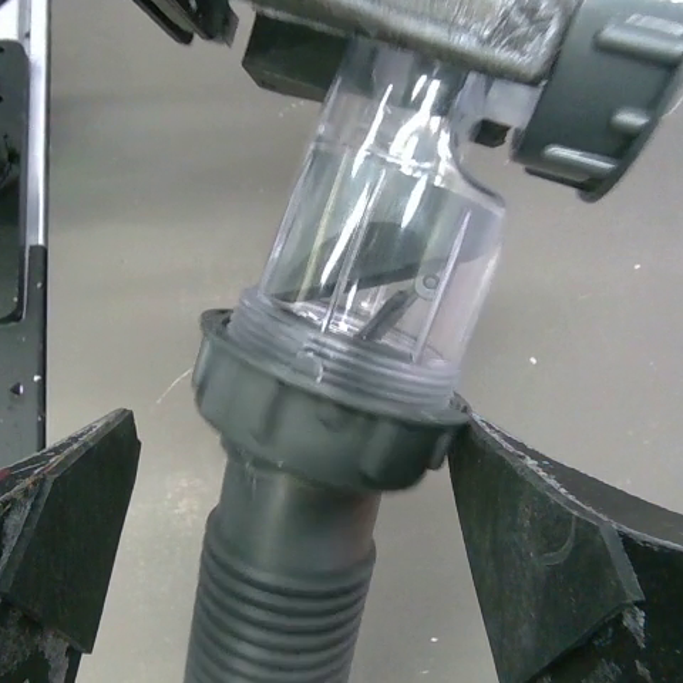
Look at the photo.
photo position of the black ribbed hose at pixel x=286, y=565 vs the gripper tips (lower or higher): lower
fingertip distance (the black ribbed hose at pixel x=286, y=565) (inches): 1.5
